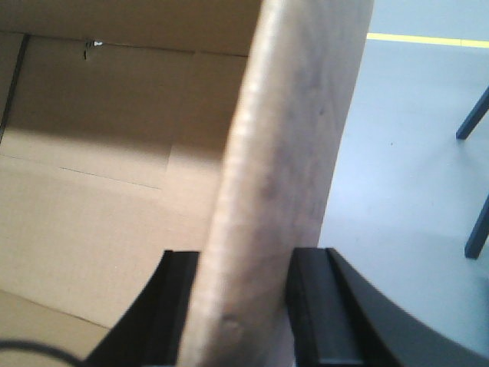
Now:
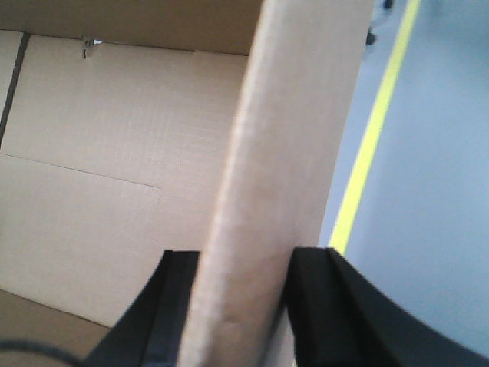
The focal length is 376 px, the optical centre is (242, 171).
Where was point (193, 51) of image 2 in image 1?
[193, 53]
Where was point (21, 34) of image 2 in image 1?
[21, 35]
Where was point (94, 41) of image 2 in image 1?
[95, 43]
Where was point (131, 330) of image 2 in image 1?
on the gripper
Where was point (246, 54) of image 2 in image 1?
[246, 57]
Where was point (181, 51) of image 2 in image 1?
[182, 53]
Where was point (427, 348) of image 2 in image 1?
on the gripper
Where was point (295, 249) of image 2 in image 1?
on the gripper
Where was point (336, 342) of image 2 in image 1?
on the gripper
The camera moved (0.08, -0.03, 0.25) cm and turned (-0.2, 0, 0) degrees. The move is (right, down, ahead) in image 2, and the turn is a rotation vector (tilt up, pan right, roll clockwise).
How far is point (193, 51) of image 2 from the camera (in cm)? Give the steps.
Match in image 1: (193, 53)
Lens distortion: small
Without the rotation = (193, 53) rotated by (0.2, 0, 0) degrees = (193, 52)
Shift in y = 52 - 51 = 1 px, too small to triangulate
Estimated depth ≈ 35.2 cm
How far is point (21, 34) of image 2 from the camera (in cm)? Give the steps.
Match in image 1: (21, 35)
Lens distortion: small
Without the rotation = (21, 35) rotated by (0.2, 0, 0) degrees = (21, 34)
Shift in x = 21 - 21 = 0 px, too small to triangulate
Estimated depth ≈ 41.1 cm
